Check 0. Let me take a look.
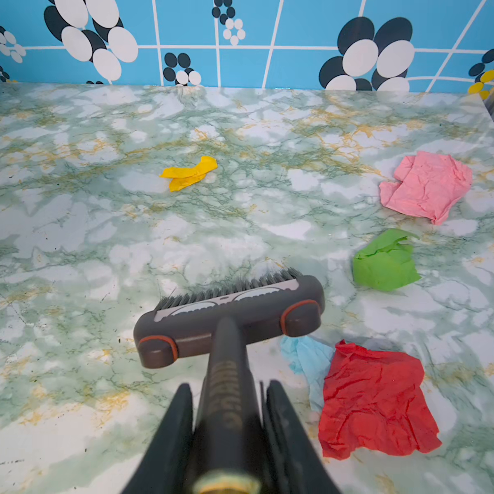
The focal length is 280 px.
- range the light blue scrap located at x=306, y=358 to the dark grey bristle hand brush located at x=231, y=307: 148 mm
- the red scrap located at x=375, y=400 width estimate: 91 mm
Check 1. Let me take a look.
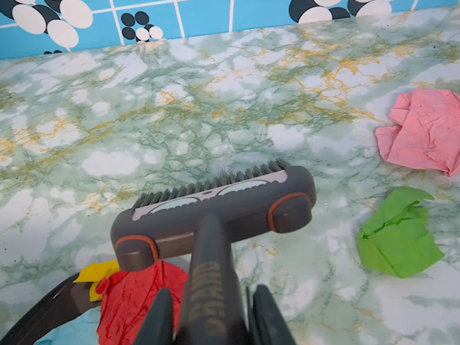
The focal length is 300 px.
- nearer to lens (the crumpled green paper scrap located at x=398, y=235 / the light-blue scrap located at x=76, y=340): the light-blue scrap
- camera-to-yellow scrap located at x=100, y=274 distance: 320 mm
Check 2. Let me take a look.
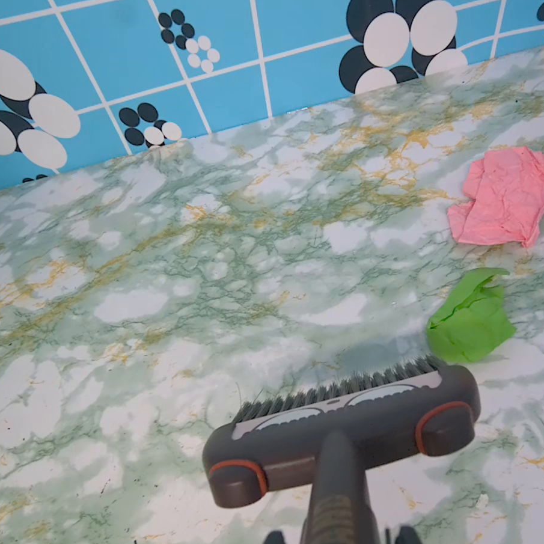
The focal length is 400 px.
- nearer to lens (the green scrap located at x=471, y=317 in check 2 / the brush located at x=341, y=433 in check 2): the brush
